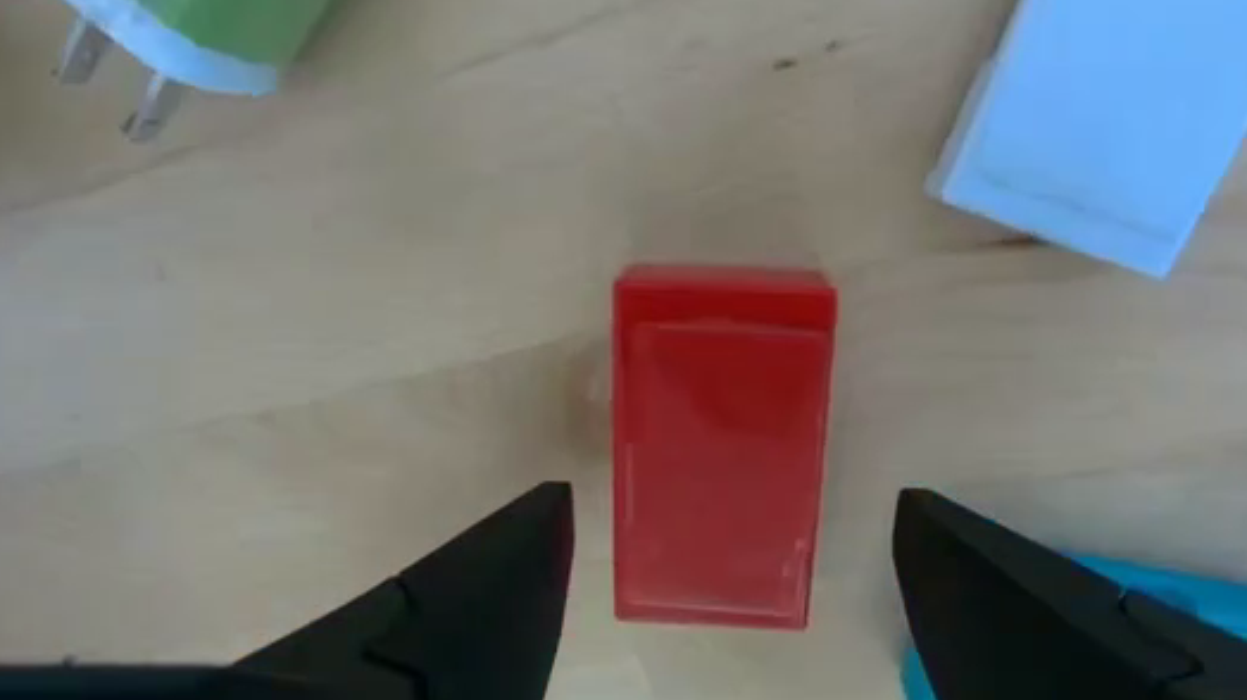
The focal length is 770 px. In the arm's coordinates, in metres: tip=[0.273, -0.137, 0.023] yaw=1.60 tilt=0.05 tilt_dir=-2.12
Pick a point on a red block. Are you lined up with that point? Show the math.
Red block: at (717, 444)
Spot straight below the gripper: (728, 498)
Offset right in the picture ~ -0.002 m
Offset up in the picture ~ 0.008 m
Picture right, in the arm's axes = (cos(yaw), sin(yaw)) = (cos(1.60), sin(1.60)) = (-0.029, 1.000)
Picture up, in the arm's axes = (-sin(yaw), cos(yaw)) = (-1.000, -0.029)
Move = offset right * picture right + offset up * picture up = -0.002 * (-0.029, 1.000) + 0.008 * (-1.000, -0.029) = (-0.008, -0.002) m
Goal = tip + move = (0.273, -0.137) + (-0.008, -0.002) = (0.265, -0.139) m
Length of the move = sqrt((-0.008)**2 + (-0.002)**2) = 0.008 m
Lined up (within 0.02 m)? 0.008 < 0.02, so yes
